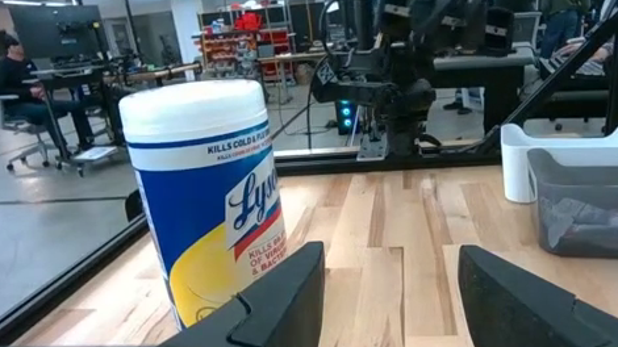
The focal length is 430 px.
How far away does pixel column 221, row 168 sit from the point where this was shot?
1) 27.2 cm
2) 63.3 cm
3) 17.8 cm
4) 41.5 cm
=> 1) 27.2 cm
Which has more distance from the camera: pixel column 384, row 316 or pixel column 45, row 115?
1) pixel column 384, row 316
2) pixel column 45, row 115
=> 2) pixel column 45, row 115
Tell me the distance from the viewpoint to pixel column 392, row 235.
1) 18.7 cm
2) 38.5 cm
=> 2) 38.5 cm
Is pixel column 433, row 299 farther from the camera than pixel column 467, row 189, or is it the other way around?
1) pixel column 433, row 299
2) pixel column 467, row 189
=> 2) pixel column 467, row 189
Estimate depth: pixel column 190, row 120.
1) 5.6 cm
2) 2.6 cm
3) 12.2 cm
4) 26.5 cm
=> 4) 26.5 cm
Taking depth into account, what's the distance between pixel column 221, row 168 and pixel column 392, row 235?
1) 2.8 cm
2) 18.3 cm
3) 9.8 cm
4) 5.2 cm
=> 2) 18.3 cm
